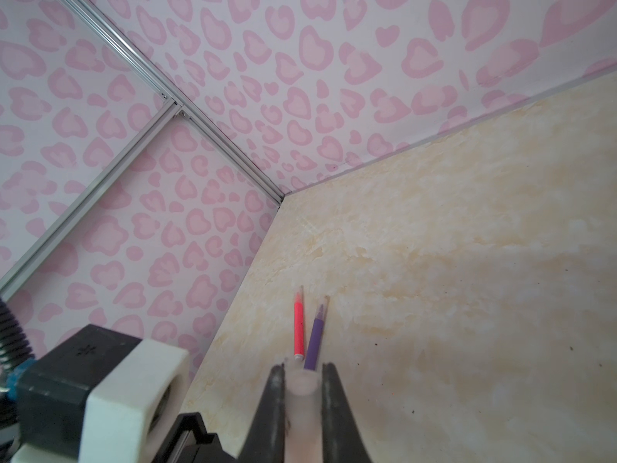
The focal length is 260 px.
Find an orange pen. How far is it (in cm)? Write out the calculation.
Position in the image: (299, 294)
Edge pixels: (299, 288), (299, 359)
Size in pixels = 359 − 288 = 71 px
Real size ≈ 13.0 cm
Depth = focal length × real size ÷ size in pixels = 260 × 13.0 ÷ 71 = 47.6 cm
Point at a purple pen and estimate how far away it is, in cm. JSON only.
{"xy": [316, 332], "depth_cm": 40.9}
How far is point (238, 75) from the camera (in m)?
0.60
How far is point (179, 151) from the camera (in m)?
0.73
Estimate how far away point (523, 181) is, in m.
0.32
